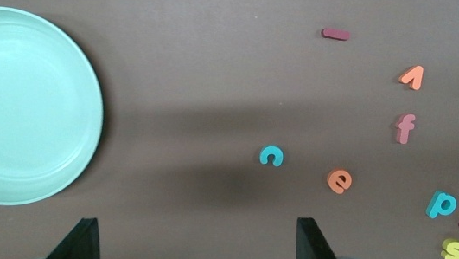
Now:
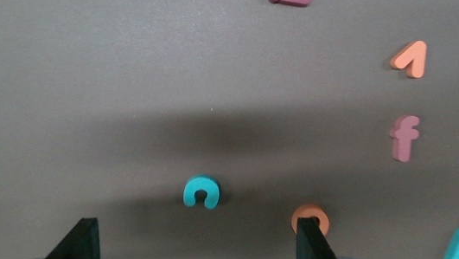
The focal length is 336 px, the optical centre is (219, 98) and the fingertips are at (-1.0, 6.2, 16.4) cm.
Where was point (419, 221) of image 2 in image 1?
[411, 184]
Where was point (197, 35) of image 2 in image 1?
[274, 56]
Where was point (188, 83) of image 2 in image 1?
[266, 86]
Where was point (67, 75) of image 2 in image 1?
[190, 78]
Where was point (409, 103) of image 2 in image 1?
[409, 106]
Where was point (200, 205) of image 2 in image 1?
[270, 164]
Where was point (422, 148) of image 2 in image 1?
[416, 136]
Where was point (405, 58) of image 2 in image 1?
[409, 76]
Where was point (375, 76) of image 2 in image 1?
[388, 87]
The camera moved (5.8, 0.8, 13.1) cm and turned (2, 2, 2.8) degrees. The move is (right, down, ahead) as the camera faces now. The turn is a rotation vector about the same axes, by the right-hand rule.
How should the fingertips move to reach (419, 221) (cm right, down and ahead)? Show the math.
Match in image 1: (411, 184)
Lens distortion: small
Without the rotation = (411, 184) rotated by (-2, -2, -2.8) degrees = (402, 186)
Disparity in y = 186 − 221 = -35 px
Pixels from centre = 186 − 98 = 88 px
Depth = (focal length × move down − pixels from centre × move ahead) / disparity = (336 × 0.8 − 88 × 13.1) / (-35) = (268.8 − 1152.8) / (-35) = -884 / (-35) = 25.3 cm
Right of the camera ≈ 15.3 cm
Down from the camera ≈ 9.3 cm
Offset = (right, down, depth) − fingertips = (15.3, 9.3, 25.3) − (-1.0, 6.2, 16.4) = (16.3, 3.1, 8.9) cm
If I closed now, would that point be between the fingertips? no
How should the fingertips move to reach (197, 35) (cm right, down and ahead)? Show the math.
Match in image 1: (274, 56)
Lens distortion: small
Without the rotation = (274, 56) rotated by (-2, -2, -2.8) degrees = (260, 66)
Disparity in x = 260 − 197 = 63 px
Pixels from centre = 260 − 219 = 41 px
Depth = (focal length × move right − pixels from centre × move ahead) / disparity = (336 × 5.8 − 41 × 13.1) / 63 = (1948.8 − 537.1) / 63 = 1411.7 / 63 = 22.4 cm
Right of the camera = (x − centre x) × depth / focal length = (197 − 219) × 22.4 / 336 = -1.5 cm
Down from the camera = (y − centre y) × depth / focal length = (35 − 98) × 22.4 / 336 = -4.2 cm
Offset = (right, down, depth) − fingertips = (-1.5, -4.2, 22.4) − (-1.0, 6.2, 16.4) = (-0.5, -10.4, 6.0) cm
If I closed now, would that point be between the fingertips? no
